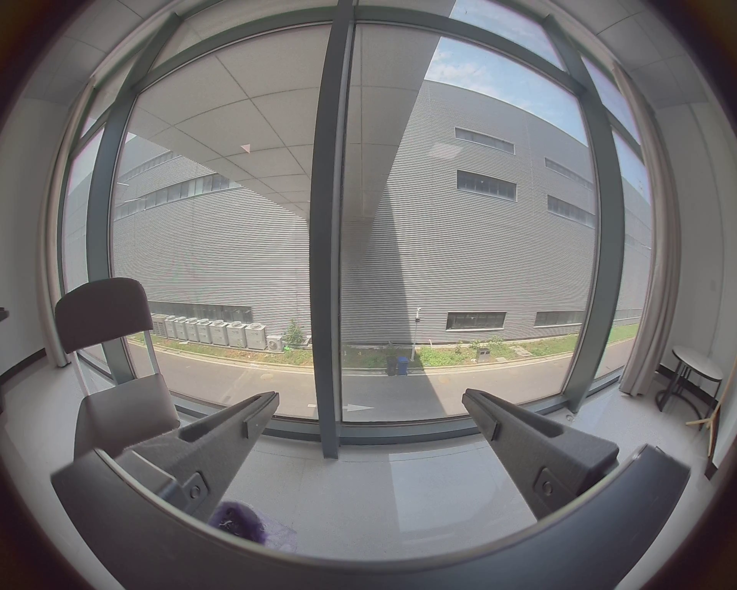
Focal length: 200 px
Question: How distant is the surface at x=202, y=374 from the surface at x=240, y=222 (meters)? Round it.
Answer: 0.78

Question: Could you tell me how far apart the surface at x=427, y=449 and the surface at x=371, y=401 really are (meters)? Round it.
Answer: 0.35

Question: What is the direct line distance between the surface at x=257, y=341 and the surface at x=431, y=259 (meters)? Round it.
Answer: 0.77

